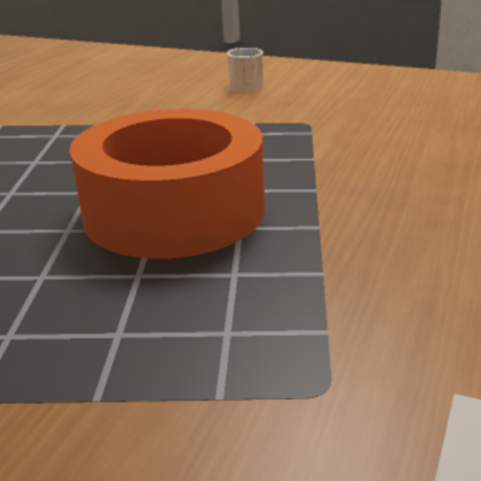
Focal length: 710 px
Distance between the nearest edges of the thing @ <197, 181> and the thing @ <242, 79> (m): 0.179 m
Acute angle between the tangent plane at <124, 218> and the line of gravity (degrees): 0°
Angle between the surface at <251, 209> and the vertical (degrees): 0°
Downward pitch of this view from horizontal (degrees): 30°
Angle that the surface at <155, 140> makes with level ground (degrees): 90°
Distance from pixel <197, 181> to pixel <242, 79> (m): 0.286 m
